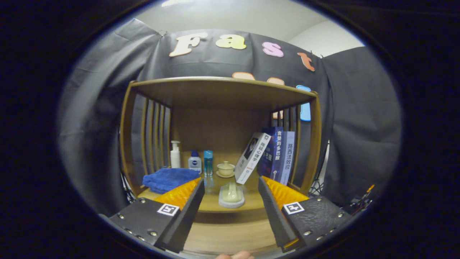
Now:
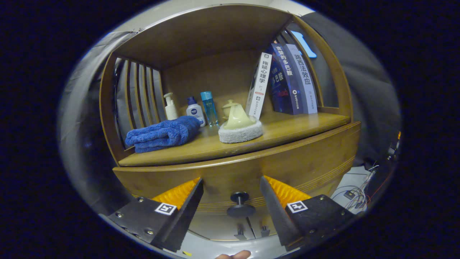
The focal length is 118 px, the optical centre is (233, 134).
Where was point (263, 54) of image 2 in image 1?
[264, 134]
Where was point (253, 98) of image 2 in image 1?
[244, 170]
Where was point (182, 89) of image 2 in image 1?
[187, 132]
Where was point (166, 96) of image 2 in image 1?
[173, 142]
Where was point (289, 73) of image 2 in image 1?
[277, 158]
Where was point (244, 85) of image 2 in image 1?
[240, 146]
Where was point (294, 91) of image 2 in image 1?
[275, 171]
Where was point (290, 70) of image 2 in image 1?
[279, 156]
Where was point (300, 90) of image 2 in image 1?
[279, 171]
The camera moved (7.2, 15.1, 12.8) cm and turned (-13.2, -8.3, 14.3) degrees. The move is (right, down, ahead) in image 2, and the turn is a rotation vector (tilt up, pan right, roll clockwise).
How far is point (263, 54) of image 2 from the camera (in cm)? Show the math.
Same point in image 1: (264, 134)
Lens distortion: too large to triangulate
Estimated depth ≈ 27.3 cm
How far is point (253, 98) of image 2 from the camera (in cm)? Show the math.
Same point in image 1: (244, 170)
Lens distortion: too large to triangulate
Estimated depth ≈ 31.4 cm
